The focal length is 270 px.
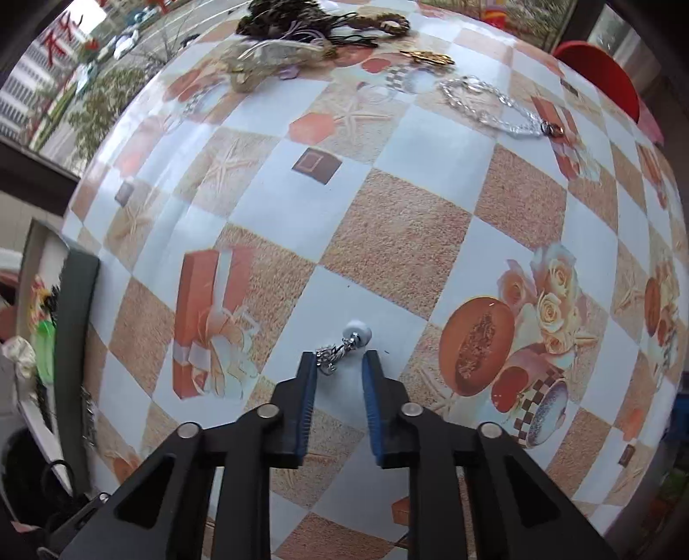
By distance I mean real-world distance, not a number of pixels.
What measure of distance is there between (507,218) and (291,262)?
128 millimetres

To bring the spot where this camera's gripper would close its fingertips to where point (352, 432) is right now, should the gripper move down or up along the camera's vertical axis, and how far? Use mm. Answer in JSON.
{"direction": "down", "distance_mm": 35}

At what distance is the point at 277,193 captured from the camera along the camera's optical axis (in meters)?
0.145

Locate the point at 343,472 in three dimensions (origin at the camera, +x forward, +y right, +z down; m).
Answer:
(0.121, 0.003, 0.098)

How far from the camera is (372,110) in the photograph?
14.6cm

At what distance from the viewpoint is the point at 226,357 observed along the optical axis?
0.450 feet

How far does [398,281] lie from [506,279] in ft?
0.204

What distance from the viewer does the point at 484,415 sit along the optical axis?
0.116 metres

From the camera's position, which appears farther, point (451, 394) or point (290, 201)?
point (290, 201)

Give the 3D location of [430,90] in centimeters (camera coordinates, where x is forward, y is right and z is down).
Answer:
(14.4, 6.9, -15.1)

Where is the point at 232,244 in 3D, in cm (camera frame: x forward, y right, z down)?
(14.5, -6.1, -2.9)

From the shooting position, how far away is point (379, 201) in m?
0.137

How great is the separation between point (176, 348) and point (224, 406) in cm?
4.8

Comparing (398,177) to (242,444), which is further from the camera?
(398,177)

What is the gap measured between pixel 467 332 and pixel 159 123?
304 mm

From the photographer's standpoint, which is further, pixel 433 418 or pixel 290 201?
pixel 290 201

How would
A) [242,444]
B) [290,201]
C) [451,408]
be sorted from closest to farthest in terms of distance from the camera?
[242,444] < [451,408] < [290,201]

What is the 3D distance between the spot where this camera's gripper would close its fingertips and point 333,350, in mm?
10

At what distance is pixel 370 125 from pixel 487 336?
0.145m

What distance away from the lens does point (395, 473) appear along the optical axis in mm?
118

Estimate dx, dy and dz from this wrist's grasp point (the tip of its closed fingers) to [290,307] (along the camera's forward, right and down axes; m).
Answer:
(0.007, -0.025, -0.029)

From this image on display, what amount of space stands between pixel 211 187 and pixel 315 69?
0.431 feet

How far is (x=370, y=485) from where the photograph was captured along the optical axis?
0.119m

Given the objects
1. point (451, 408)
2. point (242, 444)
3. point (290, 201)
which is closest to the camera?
point (242, 444)

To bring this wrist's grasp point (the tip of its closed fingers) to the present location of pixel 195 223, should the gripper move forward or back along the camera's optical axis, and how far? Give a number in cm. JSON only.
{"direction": "forward", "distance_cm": 2.1}

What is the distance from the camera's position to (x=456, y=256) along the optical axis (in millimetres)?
129

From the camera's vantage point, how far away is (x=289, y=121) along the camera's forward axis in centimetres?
15.2
